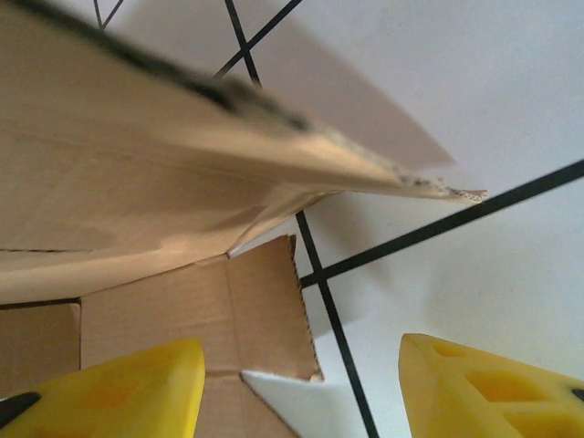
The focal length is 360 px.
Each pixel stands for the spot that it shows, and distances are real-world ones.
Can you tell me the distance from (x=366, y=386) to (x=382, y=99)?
0.298 feet

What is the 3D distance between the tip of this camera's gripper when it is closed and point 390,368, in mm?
33

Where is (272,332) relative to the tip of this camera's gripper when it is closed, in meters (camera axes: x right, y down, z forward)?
(-0.009, 0.007, 0.043)

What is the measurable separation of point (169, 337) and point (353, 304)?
10.2cm

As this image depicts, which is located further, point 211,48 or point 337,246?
point 211,48

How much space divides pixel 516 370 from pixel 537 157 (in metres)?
0.05

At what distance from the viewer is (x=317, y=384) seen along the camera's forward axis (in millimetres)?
123

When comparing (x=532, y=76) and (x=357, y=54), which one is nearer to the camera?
(x=532, y=76)

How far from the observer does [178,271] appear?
0.565 feet

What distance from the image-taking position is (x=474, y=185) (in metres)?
0.10

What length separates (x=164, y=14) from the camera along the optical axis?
0.19 meters

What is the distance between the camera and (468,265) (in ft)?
0.32

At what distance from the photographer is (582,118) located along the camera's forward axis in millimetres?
84

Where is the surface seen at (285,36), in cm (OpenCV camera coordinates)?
(-0.3, -7.2, 13.9)

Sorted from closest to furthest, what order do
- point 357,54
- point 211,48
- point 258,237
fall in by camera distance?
point 357,54
point 258,237
point 211,48

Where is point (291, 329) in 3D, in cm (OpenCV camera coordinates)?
(0.0, 3.9, 13.1)

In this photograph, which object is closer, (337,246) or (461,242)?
(461,242)

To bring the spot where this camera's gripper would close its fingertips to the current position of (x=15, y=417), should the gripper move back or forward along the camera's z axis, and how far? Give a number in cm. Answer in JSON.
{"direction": "back", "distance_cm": 3.6}

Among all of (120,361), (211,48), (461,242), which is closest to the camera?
(120,361)

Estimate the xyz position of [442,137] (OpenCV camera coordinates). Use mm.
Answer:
(43, -24, 103)

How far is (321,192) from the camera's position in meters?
0.12

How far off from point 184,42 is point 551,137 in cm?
16.3

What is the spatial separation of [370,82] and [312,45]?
0.03m

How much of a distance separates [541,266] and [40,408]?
0.357ft

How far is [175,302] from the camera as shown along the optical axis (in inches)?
6.79

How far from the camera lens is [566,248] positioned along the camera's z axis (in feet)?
0.28

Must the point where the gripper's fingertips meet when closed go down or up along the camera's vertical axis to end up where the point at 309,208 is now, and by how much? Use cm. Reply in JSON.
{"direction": "up", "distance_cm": 3.9}
